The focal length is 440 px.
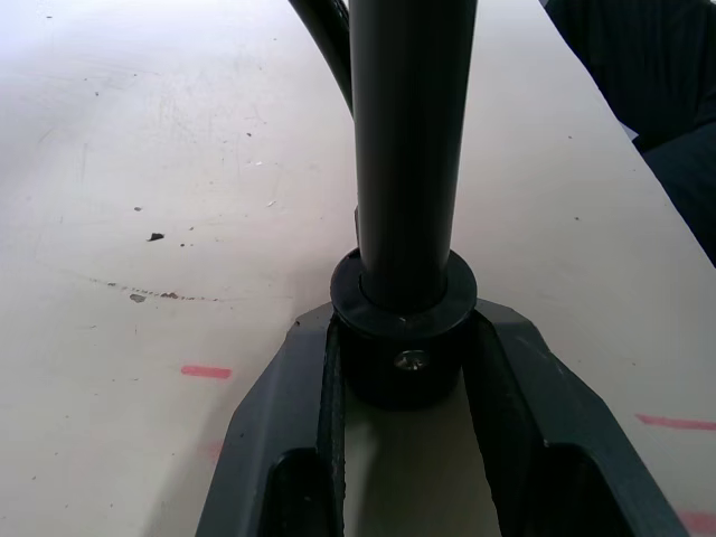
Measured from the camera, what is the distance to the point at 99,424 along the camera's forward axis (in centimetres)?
9.3

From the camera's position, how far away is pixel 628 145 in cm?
17.9

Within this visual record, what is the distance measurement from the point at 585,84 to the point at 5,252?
25.4 centimetres

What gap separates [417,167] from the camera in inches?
2.52

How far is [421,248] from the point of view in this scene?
0.239 feet

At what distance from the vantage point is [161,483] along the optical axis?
85 millimetres

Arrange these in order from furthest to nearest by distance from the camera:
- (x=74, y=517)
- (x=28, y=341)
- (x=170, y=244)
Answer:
(x=170, y=244) > (x=28, y=341) > (x=74, y=517)

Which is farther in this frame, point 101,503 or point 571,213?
point 571,213

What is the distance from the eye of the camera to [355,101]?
2.53 inches

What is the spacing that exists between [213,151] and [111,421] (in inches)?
4.29

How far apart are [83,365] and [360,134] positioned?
0.282 ft

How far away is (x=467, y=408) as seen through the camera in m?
0.095

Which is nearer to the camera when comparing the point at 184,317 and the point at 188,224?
the point at 184,317

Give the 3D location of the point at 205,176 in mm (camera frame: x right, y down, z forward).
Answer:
(-55, -34, 157)

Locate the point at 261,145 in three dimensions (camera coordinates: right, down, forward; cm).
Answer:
(-3.9, -4.9, 17.2)

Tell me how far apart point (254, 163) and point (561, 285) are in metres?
0.112

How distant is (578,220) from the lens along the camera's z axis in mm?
143

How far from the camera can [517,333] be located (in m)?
0.075

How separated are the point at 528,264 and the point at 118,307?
114 millimetres

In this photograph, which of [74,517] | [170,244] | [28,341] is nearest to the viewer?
[74,517]

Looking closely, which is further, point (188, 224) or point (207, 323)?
point (188, 224)

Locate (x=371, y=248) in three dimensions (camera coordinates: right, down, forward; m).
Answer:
(0.002, -0.004, 0.076)

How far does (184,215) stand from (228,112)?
0.240 feet
